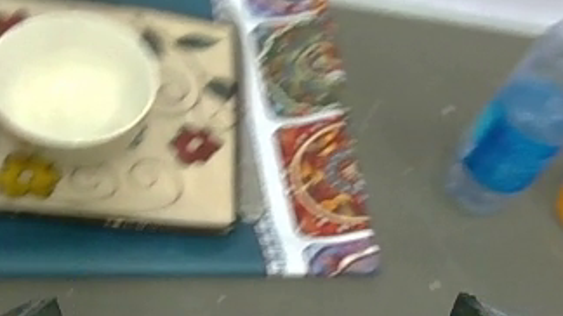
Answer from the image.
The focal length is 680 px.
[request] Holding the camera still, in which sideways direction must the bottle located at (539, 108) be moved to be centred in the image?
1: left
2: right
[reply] 1: left
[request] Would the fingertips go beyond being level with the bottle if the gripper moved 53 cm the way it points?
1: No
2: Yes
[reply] 2: Yes
